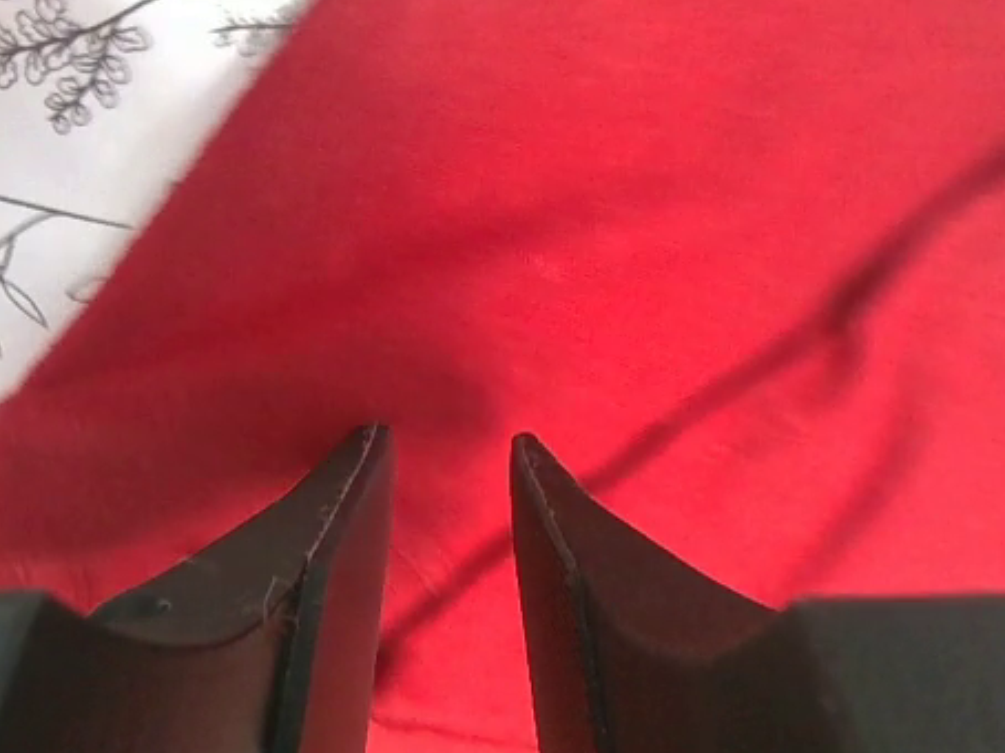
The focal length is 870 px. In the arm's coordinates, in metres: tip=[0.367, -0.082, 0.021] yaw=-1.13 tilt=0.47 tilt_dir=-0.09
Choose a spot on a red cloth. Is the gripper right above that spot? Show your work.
Red cloth: pixel (638, 149)
Where the gripper would land: (435, 428)
Gap right in the image: about 0.032 m
Gap up in the image: about 0.049 m
Image right, in the arm's axes = (cos(yaw), sin(yaw)) = (cos(-1.13), sin(-1.13)) = (0.427, -0.904)
Image up, in the arm's axes = (-sin(yaw), cos(yaw)) = (0.904, 0.427)
Move = gap right * image right + gap up * image up = 0.032 * (0.427, -0.904) + 0.049 * (0.904, 0.427) = (0.058, -0.008) m
Goal = tip + move = (0.367, -0.082) + (0.058, -0.008) = (0.425, -0.090) m
Distance to move = sqrt(0.058^2 + (-0.008)^2) = 0.059 m
Lined up (within 0.02 m)? 0.059 >= 0.02, so no
